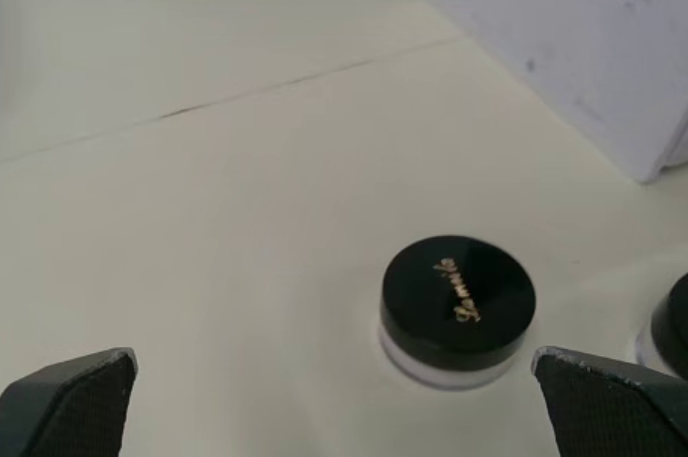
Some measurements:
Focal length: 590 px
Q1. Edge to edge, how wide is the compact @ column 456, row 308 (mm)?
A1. 51 mm

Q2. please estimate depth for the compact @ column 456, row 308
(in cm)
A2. 20.5 cm

